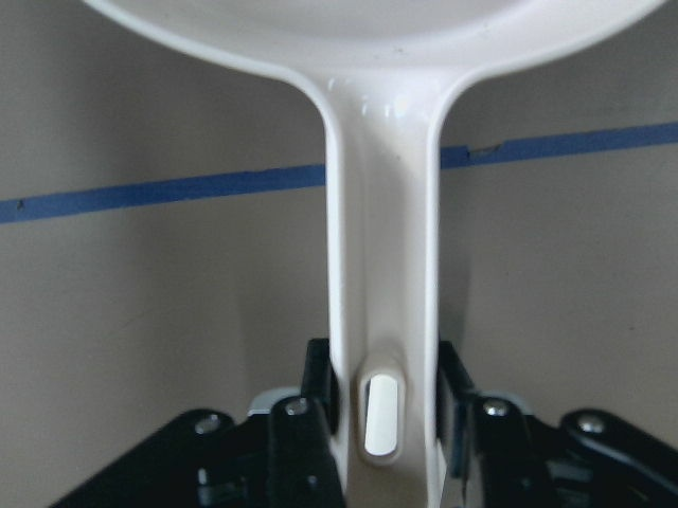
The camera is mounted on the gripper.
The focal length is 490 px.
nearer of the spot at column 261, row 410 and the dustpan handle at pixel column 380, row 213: The spot at column 261, row 410
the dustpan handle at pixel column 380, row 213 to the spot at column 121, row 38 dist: 12 centimetres
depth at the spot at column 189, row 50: 15 centimetres
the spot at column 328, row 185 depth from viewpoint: 15 centimetres
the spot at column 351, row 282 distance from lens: 15 centimetres
